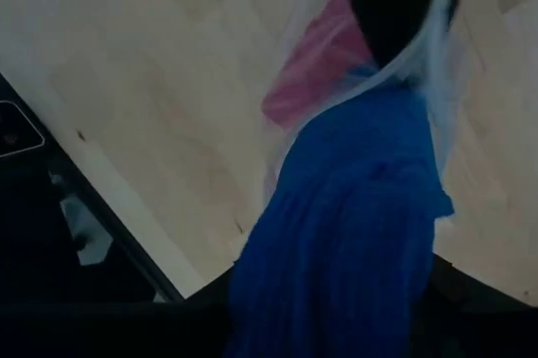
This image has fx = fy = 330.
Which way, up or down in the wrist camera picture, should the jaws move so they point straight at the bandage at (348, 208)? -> Up
